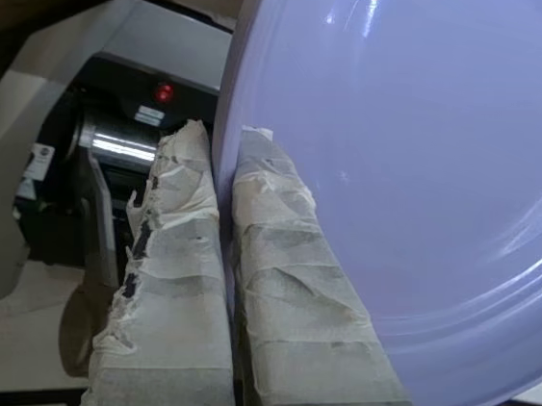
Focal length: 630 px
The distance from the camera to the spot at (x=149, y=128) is 97.2 centimeters.
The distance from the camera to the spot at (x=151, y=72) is 88.5 centimeters.
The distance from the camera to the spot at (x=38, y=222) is 103.5 centimeters.
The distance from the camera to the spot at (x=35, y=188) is 93.4 centimeters.
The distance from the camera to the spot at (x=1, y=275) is 94.4 centimeters.
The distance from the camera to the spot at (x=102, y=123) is 93.0 centimeters.
